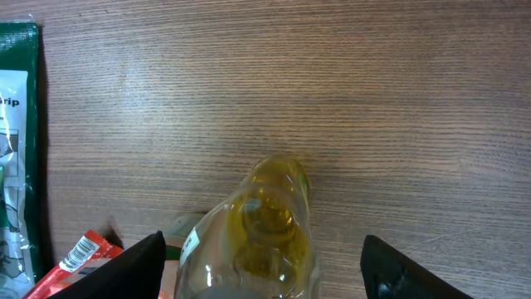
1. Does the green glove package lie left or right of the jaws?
Hmm, left.
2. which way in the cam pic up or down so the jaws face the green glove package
Shift down, then it points at the green glove package.
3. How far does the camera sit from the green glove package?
Close to 230 mm.
